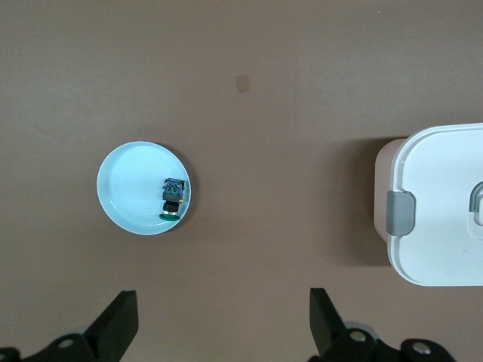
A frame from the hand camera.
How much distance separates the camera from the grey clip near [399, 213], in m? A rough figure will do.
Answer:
From the viewpoint of this photo, the grey clip near [399, 213] is 0.41 meters away.
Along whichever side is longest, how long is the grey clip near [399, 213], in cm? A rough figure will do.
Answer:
Measured end to end, the grey clip near [399, 213] is approximately 7 centimeters.
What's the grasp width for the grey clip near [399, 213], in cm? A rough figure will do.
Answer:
To grasp the grey clip near [399, 213], the gripper must open about 4 centimeters.
